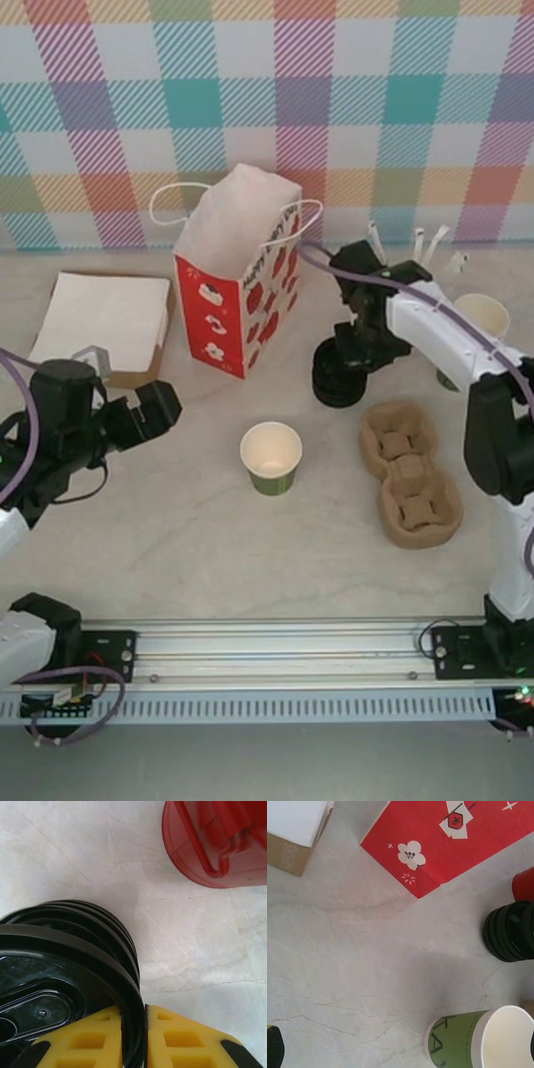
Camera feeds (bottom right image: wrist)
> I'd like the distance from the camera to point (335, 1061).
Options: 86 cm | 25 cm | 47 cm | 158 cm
25 cm
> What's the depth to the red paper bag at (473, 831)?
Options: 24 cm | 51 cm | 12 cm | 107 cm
24 cm
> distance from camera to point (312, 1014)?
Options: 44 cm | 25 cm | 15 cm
25 cm
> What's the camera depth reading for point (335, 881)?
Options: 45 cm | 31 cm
31 cm
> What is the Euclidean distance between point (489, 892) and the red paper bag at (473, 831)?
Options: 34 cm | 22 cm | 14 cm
22 cm
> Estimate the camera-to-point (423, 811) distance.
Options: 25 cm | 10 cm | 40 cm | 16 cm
25 cm
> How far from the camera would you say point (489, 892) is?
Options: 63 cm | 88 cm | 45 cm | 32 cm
45 cm
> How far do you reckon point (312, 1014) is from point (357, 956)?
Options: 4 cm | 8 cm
8 cm
